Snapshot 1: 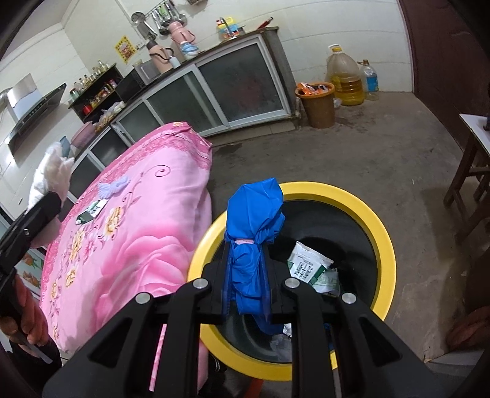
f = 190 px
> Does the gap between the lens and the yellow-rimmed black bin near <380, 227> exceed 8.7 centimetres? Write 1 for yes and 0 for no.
1
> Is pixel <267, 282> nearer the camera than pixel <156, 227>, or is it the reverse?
pixel <267, 282>
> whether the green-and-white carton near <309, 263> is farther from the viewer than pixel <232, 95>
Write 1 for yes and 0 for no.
0
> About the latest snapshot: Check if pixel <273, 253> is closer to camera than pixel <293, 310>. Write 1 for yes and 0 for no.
0
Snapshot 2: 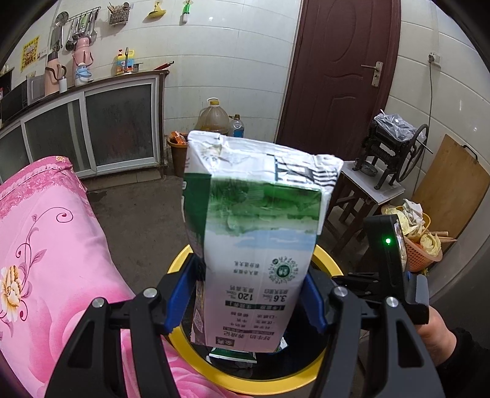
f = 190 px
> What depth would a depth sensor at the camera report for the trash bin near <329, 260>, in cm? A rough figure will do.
28 centimetres
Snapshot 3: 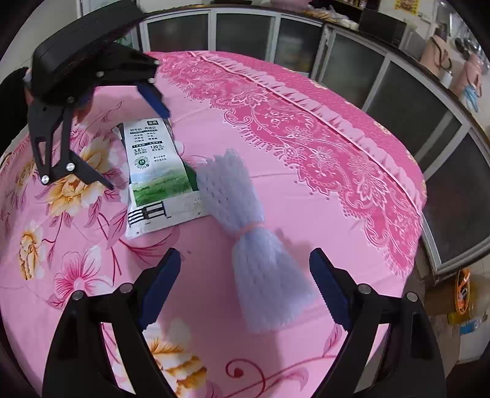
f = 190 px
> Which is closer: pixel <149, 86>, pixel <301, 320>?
pixel <301, 320>
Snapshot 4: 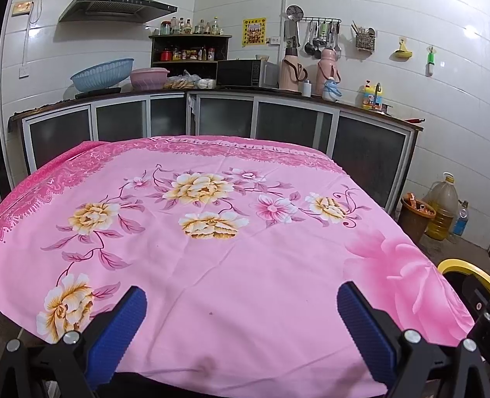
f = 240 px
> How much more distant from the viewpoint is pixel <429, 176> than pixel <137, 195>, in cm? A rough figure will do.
109 centimetres
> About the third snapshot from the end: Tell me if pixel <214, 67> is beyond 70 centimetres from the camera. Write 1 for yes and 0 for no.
1
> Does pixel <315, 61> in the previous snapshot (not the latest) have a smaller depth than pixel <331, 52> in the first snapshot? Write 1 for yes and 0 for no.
0
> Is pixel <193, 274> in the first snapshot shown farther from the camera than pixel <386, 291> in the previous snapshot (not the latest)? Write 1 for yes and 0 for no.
1
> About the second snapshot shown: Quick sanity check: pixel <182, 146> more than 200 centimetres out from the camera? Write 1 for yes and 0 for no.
0
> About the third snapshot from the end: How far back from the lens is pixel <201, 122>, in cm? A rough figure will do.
147 centimetres
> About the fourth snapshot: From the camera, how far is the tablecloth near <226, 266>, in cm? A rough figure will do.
26 centimetres
